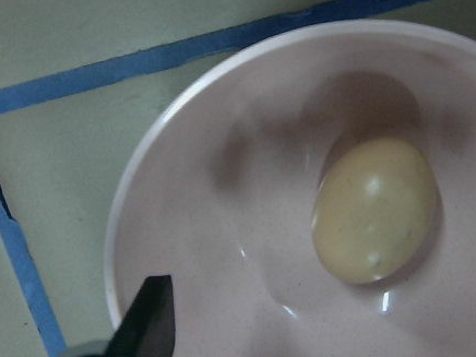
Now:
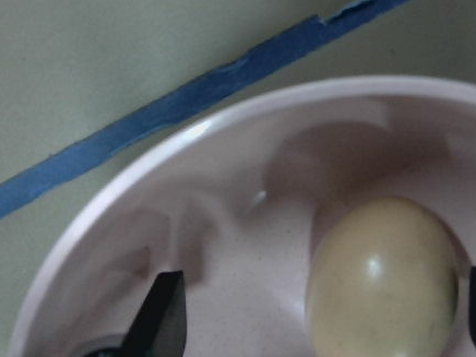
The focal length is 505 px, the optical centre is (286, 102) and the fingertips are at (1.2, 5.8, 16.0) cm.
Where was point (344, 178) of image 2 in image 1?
[362, 120]
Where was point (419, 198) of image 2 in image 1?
[418, 145]
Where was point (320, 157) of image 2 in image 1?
[349, 98]
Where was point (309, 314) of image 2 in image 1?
[315, 217]
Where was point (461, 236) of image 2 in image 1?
[440, 187]
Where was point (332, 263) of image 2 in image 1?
[344, 174]
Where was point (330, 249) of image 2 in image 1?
[342, 166]
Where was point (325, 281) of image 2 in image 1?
[337, 184]
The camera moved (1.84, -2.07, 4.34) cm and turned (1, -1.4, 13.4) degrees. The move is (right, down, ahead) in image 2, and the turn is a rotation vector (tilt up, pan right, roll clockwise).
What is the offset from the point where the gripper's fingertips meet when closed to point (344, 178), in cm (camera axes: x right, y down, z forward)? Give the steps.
In image 1: (362, 120)
Lens distortion: small
Corrected for the turn = (362, 120) rotated by (-1, 1.4, -13.4) degrees = (378, 109)
Shift in y = 109 − 178 = -69 px
Pixels from centre = 109 − 102 = 7 px
Depth = (focal length × move down − pixels from centre × move ahead) ÷ shift = (505 × (-2.07) − 7 × 4.34) ÷ (-69) = (-1045.35 − 30.38) ÷ (-69) = -1075.73 ÷ (-69) = 15.6 cm
Right of the camera = (x − centre x) × depth ÷ focal length = (344 − 286) × 15.6 ÷ 505 = 1.8 cm
Down from the camera = (y − centre y) × depth ÷ focal length = (178 − 102) × 15.6 ÷ 505 = 2.3 cm
From the fingertips = (right, down, depth) − fingertips = (1.8, 2.3, 15.6) − (1.2, 5.8, 16.0) = (0.6, -3.5, -0.4) cm
If I closed now, would that point be between the fingertips? no
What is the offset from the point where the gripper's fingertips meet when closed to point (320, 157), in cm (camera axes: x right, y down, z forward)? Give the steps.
In image 1: (349, 98)
Lens distortion: small
Corrected for the turn = (349, 98) rotated by (-1, 1.4, -13.4) degrees = (360, 91)
Shift in y = 91 − 157 = -66 px
Pixels from centre = 91 − 102 = -11 px
Depth = (focal length × move down − pixels from centre × move ahead) ÷ shift = (505 × (-2.07) − (-11) × 4.34) ÷ (-66) = (-1045.35 − (-47.74)) ÷ (-66) = -997.61 ÷ (-66) = 15.1 cm
Right of the camera = (x − centre x) × depth ÷ focal length = (320 − 286) × 15.1 ÷ 505 = 1.0 cm
Down from the camera = (y − centre y) × depth ÷ focal length = (157 − 102) × 15.1 ÷ 505 = 1.6 cm
From the fingertips = (right, down, depth) − fingertips = (1.0, 1.6, 15.1) − (1.2, 5.8, 16.0) = (-0.2, -4.2, -0.9) cm
If I closed now, would that point be between the fingertips? no
